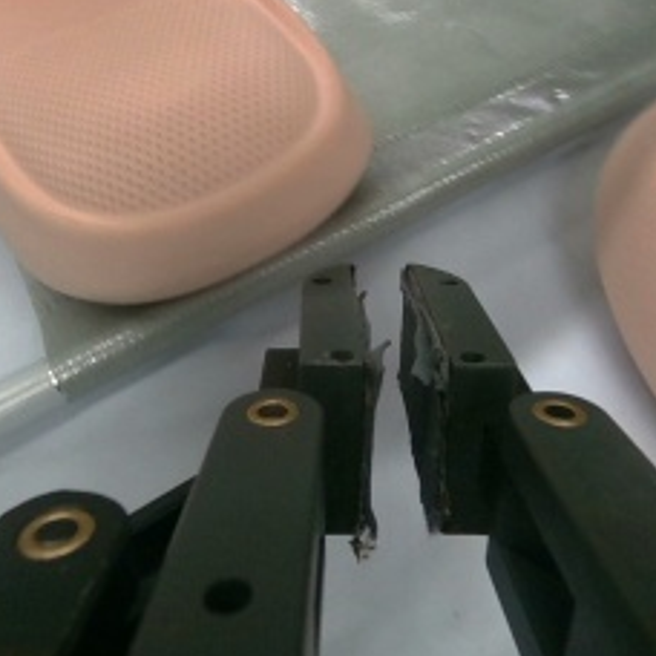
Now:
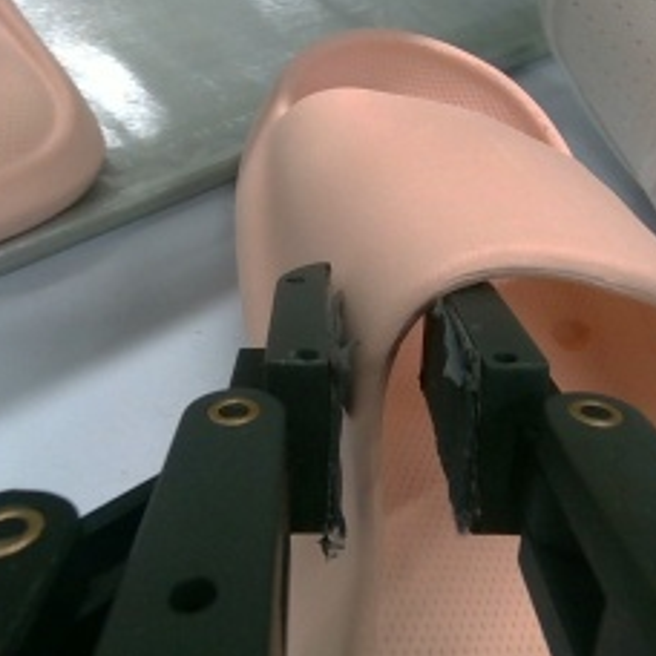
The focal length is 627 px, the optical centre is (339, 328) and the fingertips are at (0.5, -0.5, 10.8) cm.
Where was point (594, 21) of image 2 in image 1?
out of view
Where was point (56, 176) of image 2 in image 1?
[321, 175]
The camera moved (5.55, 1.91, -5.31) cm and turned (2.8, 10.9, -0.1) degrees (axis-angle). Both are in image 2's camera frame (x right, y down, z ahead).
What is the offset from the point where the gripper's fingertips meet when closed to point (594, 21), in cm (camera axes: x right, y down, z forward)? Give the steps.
Match in image 1: out of view, so can't triangulate
Estimated depth ≈ 20.5 cm
Right of the camera = (x − centre x) × depth ÷ focal length = (594 − 339) × 20.5 ÷ 627 = 8.3 cm
Down from the camera = (y − centre y) × depth ÷ focal length = (21 − 328) × 20.5 ÷ 627 = -10.0 cm
From the fingertips = (right, down, depth) − fingertips = (8.3, -10.0, 20.5) − (0.5, -0.5, 10.8) = (7.8, -9.5, 9.7) cm
Between the fingers? no
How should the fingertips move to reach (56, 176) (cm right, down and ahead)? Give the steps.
Match in image 1: (321, 175)
Lens distortion: small
Corrected for the turn = (321, 175) rotated by (-2.8, -10.9, 0.1) degrees = (201, 204)
Shift in x = 201 − 56 = 145 px
Pixels from centre = 201 − 339 = -138 px
Depth = (focal length × move right − pixels from centre × move ahead) ÷ shift = (627 × 5.55 − (-138) × (-5.31)) ÷ 145 = (3479.85 − 732.78) ÷ 145 = 2747.07 ÷ 145 = 18.9 cm
Right of the camera = (x − centre x) × depth ÷ focal length = (56 − 339) × 18.9 ÷ 627 = -8.5 cm
Down from the camera = (y − centre y) × depth ÷ focal length = (176 − 328) × 18.9 ÷ 627 = -4.6 cm
From the fingertips = (right, down, depth) − fingertips = (-8.5, -4.6, 18.9) − (0.5, -0.5, 10.8) = (-9.0, -4.1, 8.1) cm
Between the fingers? no
